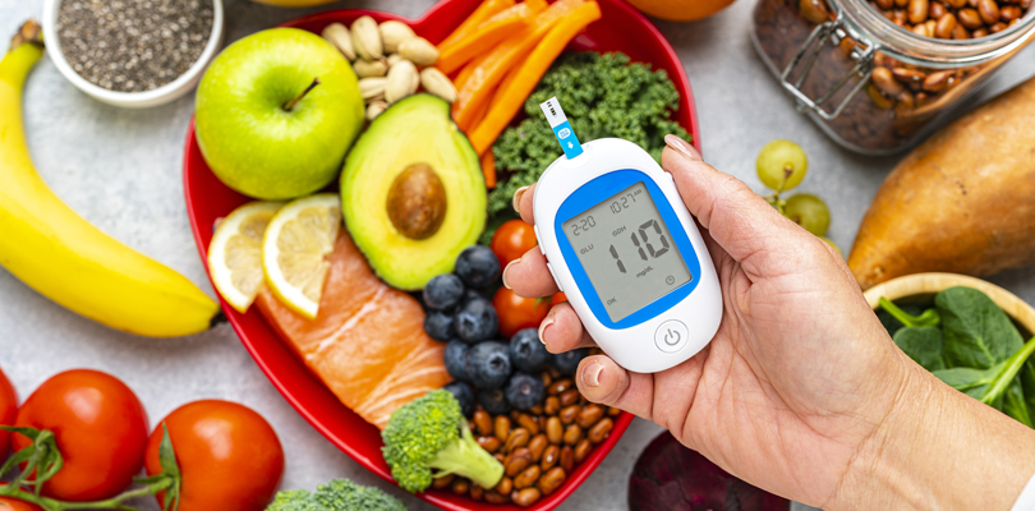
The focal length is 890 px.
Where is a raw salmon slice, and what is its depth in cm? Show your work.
Pixel: (363, 339)
Opposite edges: (263, 290), (422, 395)
Apparent size = √((422 − 263)² + (395 − 290)²) = 191 px
Physical size ≈ 9.4 cm
Distance = focal length × physical size / apparent size = 890 × 9.4 / 191 = 43.8 cm
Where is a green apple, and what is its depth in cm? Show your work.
Pixel: (277, 114)
Opposite edges: (238, 190), (318, 36)
Apparent size = √((318 − 238)² + (190 − 36)²) = 174 px
Physical size ≈ 8.1 cm
Distance = focal length × physical size / apparent size = 890 × 8.1 / 174 = 41.4 cm
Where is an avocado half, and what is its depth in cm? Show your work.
Pixel: (413, 194)
Opposite edges: (410, 289), (415, 95)
Apparent size = √((415 − 410)² + (289 − 95)²) = 194 px
Physical size ≈ 9.3 cm
Distance = focal length × physical size / apparent size = 890 × 9.3 / 194 = 42.7 cm
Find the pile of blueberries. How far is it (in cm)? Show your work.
Pixel: (482, 343)
Opposite edges: (446, 274), (528, 408)
Apparent size = √((528 − 446)² + (408 − 274)²) = 157 px
Physical size ≈ 7.4 cm
Distance = focal length × physical size / apparent size = 890 × 7.4 / 157 = 41.9 cm
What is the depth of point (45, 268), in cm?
43.4
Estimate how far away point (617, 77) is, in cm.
44.6
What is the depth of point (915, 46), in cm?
39.4
